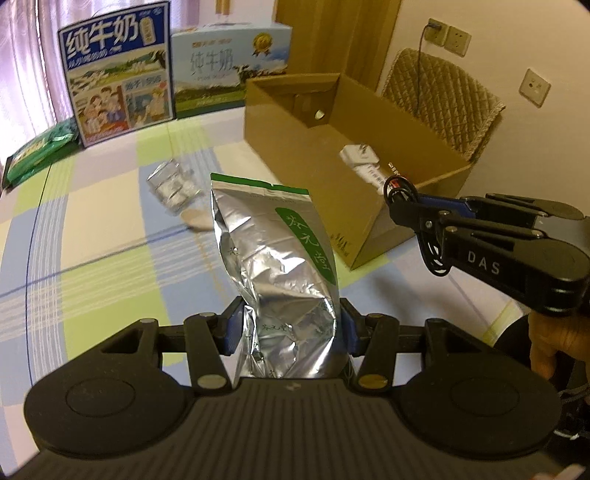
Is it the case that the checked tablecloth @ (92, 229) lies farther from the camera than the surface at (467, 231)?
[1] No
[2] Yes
[2] Yes
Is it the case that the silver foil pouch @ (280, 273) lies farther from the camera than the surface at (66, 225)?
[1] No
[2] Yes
[1] No
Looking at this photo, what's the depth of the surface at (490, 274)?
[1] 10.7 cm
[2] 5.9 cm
[1] 10.7 cm
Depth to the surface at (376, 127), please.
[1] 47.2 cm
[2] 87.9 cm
[1] 47.2 cm
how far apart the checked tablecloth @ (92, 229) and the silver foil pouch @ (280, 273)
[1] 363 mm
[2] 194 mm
[1] 363 mm
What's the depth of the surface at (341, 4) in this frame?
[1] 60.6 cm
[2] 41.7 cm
[1] 60.6 cm
